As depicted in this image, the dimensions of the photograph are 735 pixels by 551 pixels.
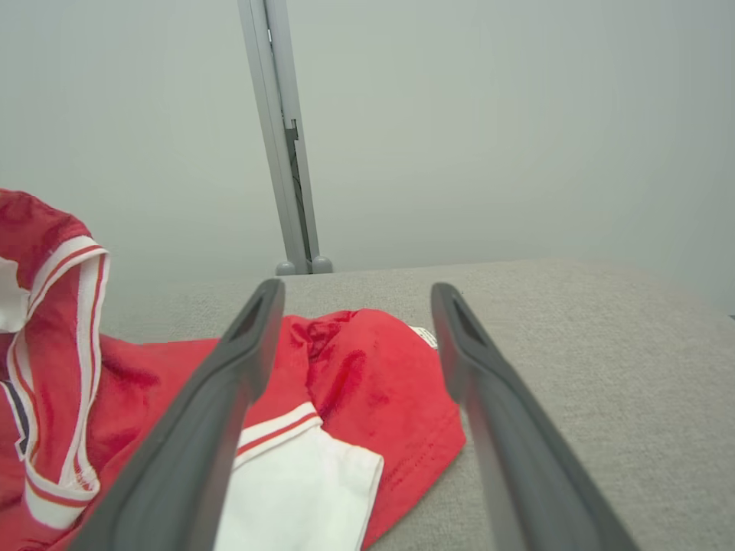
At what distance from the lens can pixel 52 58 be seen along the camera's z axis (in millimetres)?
560

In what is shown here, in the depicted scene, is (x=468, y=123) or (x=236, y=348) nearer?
(x=236, y=348)

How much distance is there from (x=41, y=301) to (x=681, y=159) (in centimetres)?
88.2

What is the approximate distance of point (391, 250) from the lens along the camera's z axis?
2.408 ft

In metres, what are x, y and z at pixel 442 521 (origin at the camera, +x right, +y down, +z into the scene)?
(0.037, 0.123, 0.186)

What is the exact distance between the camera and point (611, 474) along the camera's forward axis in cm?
20.0

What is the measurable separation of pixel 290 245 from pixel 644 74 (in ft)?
2.152

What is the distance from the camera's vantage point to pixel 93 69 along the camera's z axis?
56.8cm

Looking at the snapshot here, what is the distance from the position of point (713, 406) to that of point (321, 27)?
2.059 feet

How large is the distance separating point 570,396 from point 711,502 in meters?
0.085

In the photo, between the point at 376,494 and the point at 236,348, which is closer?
the point at 236,348

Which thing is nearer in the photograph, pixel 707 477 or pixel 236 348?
pixel 236 348

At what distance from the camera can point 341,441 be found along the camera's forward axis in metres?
0.208

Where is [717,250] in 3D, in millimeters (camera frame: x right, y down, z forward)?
(687, -49, 719)

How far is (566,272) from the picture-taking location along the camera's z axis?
407mm

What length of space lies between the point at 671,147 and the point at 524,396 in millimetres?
778

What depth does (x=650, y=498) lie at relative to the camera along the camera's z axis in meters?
0.188

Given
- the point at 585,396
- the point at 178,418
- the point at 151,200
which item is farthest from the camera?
the point at 151,200

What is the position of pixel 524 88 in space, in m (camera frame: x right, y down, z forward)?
(0.248, -0.297, 0.588)

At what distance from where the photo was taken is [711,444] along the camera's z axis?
21.1 cm

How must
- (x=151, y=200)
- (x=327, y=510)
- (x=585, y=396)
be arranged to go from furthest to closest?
(x=151, y=200) → (x=585, y=396) → (x=327, y=510)

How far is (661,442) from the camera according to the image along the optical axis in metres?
0.214

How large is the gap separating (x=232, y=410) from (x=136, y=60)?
698 mm
